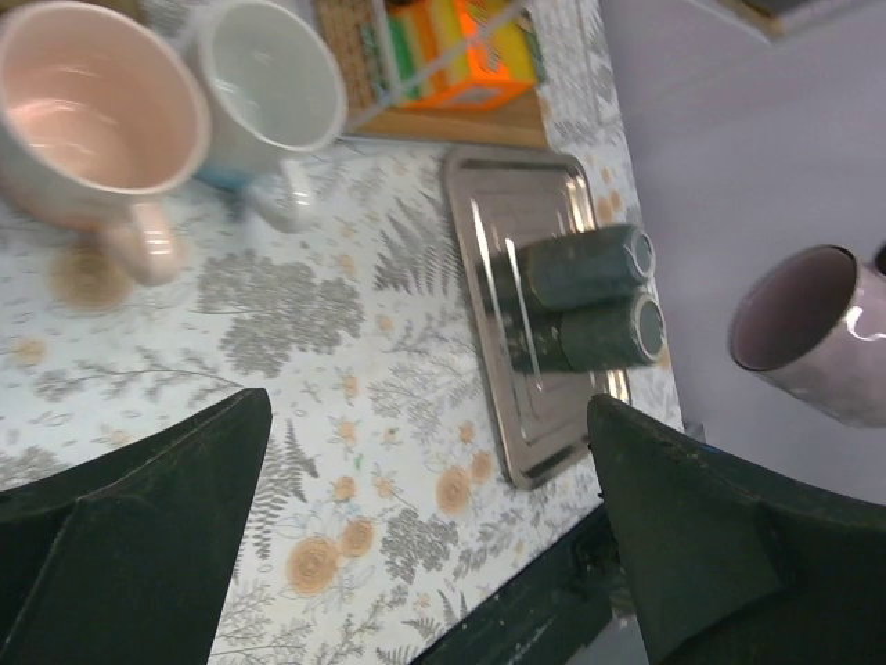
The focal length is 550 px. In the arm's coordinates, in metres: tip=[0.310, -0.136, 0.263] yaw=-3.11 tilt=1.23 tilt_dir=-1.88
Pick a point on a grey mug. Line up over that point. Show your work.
Grey mug: pixel (807, 331)
Spot straight below the gripper: (148, 428)
Gap right in the picture: about 0.284 m
Gap up in the picture: about 0.062 m
Picture right, in the arm's axes = (cos(yaw), sin(yaw)) = (cos(-3.11), sin(-3.11)) = (-1.000, -0.032)
Picture up, in the arm's axes = (-sin(yaw), cos(yaw)) = (0.032, -1.000)
Move = gap right * picture right + gap up * picture up = 0.284 * (-1.000, -0.032) + 0.062 * (0.032, -1.000) = (-0.282, -0.071) m
Target = tip + move = (0.310, -0.136) + (-0.282, -0.071) = (0.028, -0.207) m
Distance to move = sqrt((-0.282)^2 + (-0.071)^2) = 0.291 m
Lined up before the move (within 0.02 m)? 0.291 >= 0.02, so no
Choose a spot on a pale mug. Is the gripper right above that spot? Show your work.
Pale mug: pixel (103, 110)
Spot straight below the gripper: (148, 428)
Gap right in the picture: about -0.052 m
Gap up in the picture: about 0.176 m
Picture right, in the arm's axes = (cos(yaw), sin(yaw)) = (cos(-3.11), sin(-3.11)) = (-1.000, -0.032)
Picture up, in the arm's axes = (-sin(yaw), cos(yaw)) = (0.032, -1.000)
Move = gap right * picture right + gap up * picture up = -0.052 * (-1.000, -0.032) + 0.176 * (0.032, -1.000) = (0.058, -0.174) m
Target = tip + move = (0.310, -0.136) + (0.058, -0.174) = (0.368, -0.310) m
Distance to move = sqrt(0.058^2 + (-0.174)^2) = 0.183 m
Lined up (within 0.02 m)? 0.183 >= 0.02, so no
